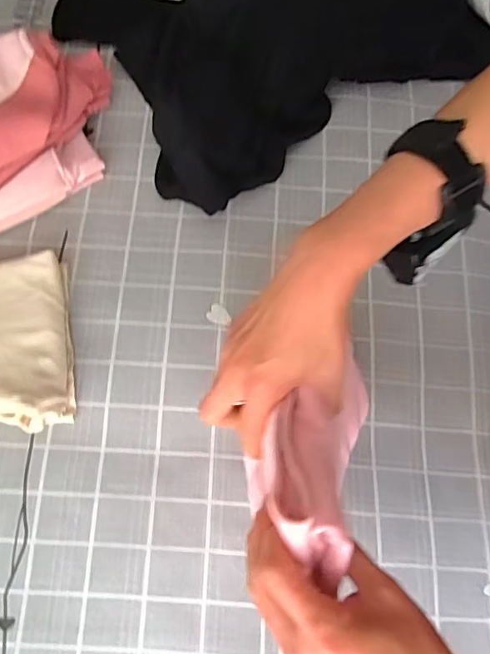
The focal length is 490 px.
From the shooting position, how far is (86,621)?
428 millimetres

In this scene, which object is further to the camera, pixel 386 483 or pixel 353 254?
pixel 386 483

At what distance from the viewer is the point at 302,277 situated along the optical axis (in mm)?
315

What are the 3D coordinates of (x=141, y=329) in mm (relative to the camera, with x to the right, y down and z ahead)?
(-117, 8, 544)

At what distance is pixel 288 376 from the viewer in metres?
0.317

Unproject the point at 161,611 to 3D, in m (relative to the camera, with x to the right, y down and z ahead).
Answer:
(-0.081, 0.278, 0.437)

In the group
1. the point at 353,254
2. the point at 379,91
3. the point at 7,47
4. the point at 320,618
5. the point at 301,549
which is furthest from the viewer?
the point at 379,91

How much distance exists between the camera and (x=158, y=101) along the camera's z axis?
627 mm

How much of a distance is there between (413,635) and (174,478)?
0.961 feet

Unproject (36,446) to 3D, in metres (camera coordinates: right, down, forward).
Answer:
(-0.220, 0.128, 0.485)

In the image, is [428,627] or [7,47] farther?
[7,47]

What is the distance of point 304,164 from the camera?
648mm

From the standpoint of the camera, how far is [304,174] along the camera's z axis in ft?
2.114

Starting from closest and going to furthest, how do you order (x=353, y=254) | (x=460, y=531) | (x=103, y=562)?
(x=353, y=254)
(x=103, y=562)
(x=460, y=531)

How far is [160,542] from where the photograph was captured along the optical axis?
0.462 m

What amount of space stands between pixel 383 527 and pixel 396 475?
56 mm

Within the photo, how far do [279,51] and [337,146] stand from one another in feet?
0.423

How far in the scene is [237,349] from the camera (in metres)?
0.335

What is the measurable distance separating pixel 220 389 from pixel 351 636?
172 millimetres

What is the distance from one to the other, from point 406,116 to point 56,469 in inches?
24.07

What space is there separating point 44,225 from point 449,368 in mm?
501

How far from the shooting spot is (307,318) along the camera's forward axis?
0.311 meters

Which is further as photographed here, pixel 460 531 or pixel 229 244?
pixel 229 244
